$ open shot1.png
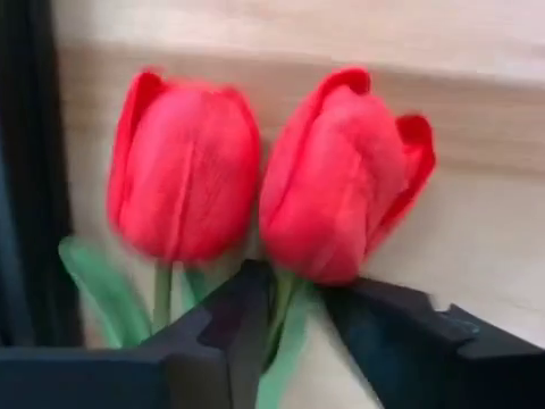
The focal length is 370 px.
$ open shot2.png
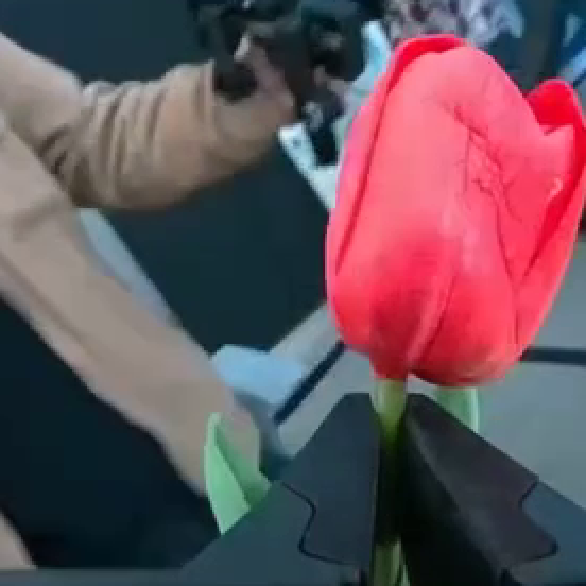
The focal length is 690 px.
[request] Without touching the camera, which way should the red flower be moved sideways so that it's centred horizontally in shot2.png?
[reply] Left.
